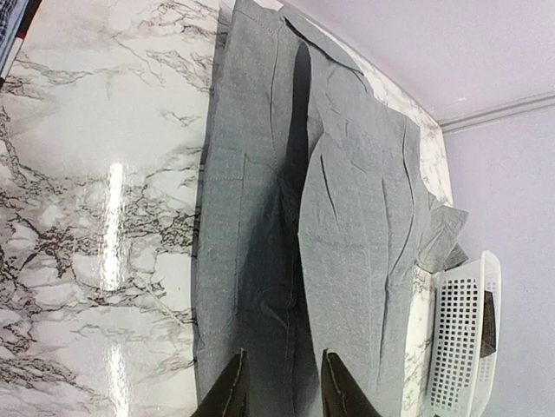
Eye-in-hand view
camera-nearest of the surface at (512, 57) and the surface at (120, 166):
The surface at (120, 166)
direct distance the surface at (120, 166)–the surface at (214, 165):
7cm
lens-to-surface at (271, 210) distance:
25cm
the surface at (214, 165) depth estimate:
22cm
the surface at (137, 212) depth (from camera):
18cm
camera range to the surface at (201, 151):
22cm
